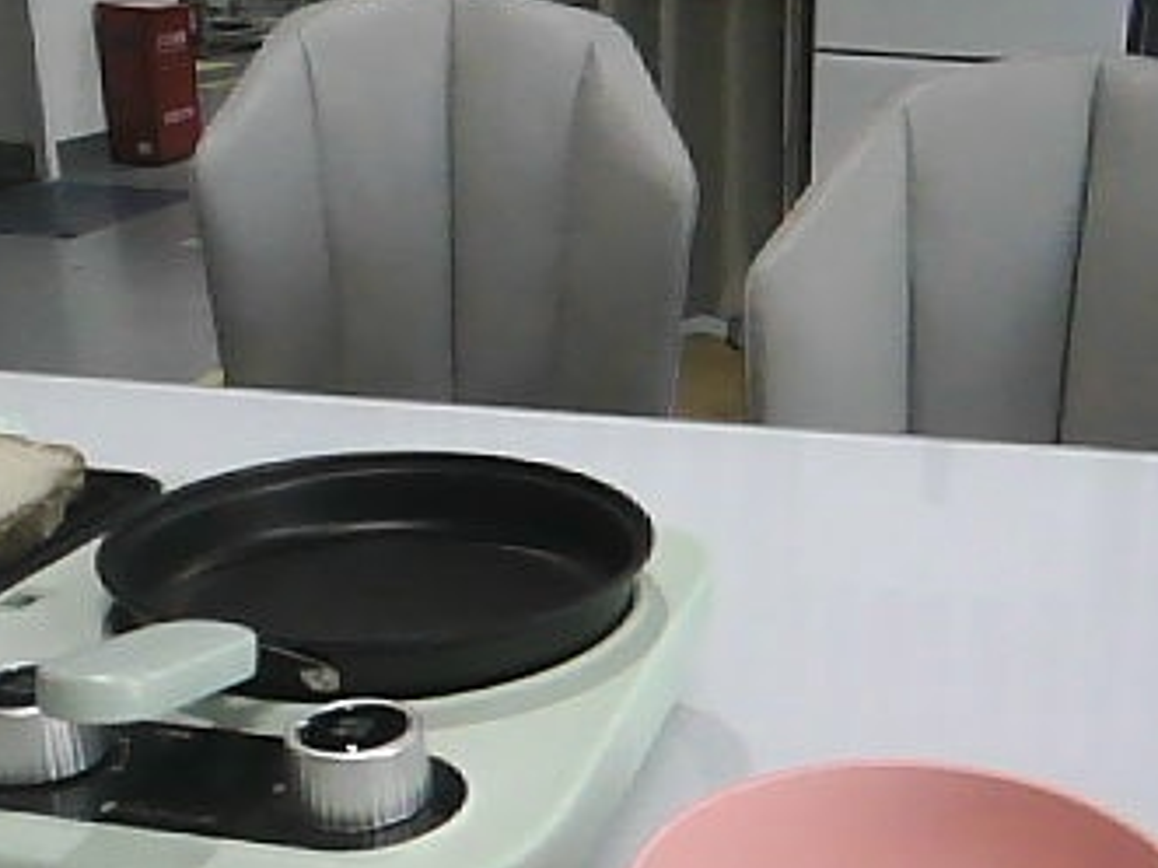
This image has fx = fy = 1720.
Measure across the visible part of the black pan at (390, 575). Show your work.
Real size ≈ 15.5 cm
Edges: (103, 583), (641, 566)
Size in pixels = sqrt((641 - 103)^2 + (583 - 566)^2) = 538 px
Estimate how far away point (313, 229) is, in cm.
173.5
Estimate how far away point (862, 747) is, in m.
0.58
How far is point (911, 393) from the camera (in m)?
1.35
